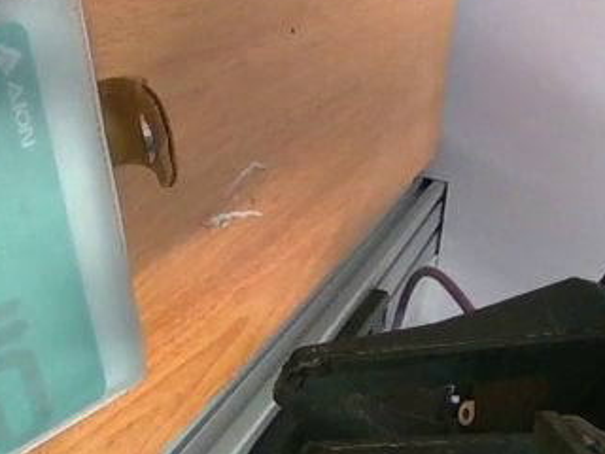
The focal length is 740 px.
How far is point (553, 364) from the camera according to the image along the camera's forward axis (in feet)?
0.556

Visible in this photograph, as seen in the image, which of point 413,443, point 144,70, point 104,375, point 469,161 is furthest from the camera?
point 469,161

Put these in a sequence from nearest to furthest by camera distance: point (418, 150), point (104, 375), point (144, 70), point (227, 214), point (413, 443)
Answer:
point (413, 443)
point (104, 375)
point (144, 70)
point (227, 214)
point (418, 150)

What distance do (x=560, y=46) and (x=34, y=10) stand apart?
0.556m

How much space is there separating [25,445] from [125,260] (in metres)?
0.044

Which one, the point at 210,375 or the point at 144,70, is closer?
the point at 144,70

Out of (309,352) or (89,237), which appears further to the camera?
(309,352)

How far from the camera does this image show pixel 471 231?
2.251 feet

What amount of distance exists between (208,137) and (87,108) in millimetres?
114

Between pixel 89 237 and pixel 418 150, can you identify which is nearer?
pixel 89 237

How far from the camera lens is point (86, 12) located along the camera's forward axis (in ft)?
0.549

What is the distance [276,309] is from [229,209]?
8.5 cm

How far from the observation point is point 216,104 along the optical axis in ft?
0.780

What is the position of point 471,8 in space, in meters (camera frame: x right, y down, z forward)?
(0.137, -0.178, 0.606)

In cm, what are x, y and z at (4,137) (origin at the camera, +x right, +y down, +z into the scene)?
(-4.8, -1.5, 11.6)

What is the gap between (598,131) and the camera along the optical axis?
613mm

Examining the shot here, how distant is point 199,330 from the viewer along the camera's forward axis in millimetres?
261

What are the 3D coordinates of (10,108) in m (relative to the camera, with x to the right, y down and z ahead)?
(-0.047, -0.019, 0.114)

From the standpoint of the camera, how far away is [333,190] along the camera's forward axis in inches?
14.76

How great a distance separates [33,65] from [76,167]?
0.070ft

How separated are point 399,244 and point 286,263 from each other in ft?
0.708

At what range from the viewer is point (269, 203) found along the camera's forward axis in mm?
298

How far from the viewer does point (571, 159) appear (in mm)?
629
